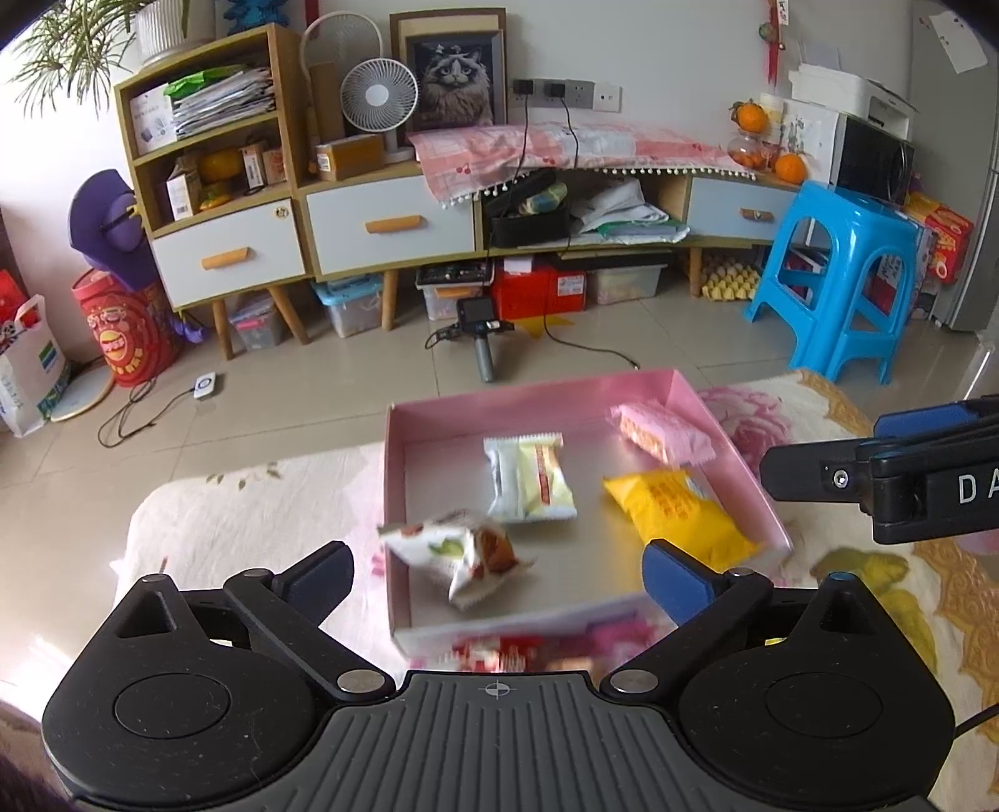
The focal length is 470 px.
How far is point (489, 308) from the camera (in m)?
0.928
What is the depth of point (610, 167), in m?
0.918
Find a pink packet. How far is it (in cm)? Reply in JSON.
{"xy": [662, 431], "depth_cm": 31.8}
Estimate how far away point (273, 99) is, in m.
0.663
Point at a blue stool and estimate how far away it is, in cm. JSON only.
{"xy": [843, 281], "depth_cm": 79.4}
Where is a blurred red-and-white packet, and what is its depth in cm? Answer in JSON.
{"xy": [518, 653], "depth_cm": 22.9}
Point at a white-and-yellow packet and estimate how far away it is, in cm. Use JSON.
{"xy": [531, 481], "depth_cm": 33.1}
